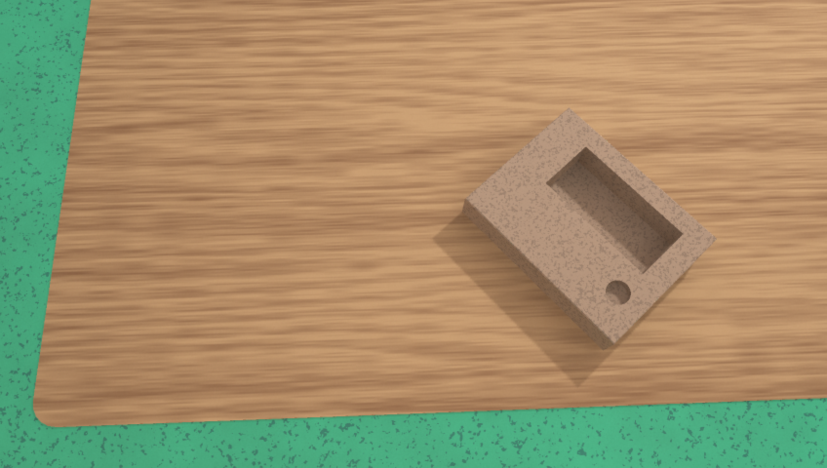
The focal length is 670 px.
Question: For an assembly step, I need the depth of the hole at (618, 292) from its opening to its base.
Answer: Approx. 5 mm

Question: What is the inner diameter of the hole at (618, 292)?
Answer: Approx. 12 mm

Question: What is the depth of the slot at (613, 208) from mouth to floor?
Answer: Approx. 17 mm

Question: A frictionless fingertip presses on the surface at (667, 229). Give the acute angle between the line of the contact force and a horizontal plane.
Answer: Approx. 0°

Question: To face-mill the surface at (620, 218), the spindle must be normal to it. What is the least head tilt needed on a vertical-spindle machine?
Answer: Approx. 0°

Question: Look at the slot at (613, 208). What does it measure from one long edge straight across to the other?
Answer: Approx. 31 mm

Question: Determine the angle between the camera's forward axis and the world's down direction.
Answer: Approx. 19°

